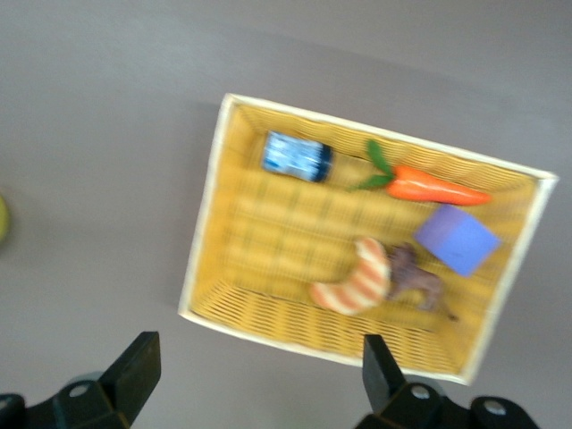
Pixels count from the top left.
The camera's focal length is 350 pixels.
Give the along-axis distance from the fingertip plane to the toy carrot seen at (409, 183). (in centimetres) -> That'd be 26.7 centimetres.
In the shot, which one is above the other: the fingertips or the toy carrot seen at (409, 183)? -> In the shot, the toy carrot seen at (409, 183) is above the fingertips.
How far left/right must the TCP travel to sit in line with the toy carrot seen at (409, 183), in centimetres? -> Looks like 16.2 centimetres to the right.
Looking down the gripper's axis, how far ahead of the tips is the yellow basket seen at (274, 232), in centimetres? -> 31.0 centimetres more.
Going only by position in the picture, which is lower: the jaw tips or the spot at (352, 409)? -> The spot at (352, 409) is lower in the picture.
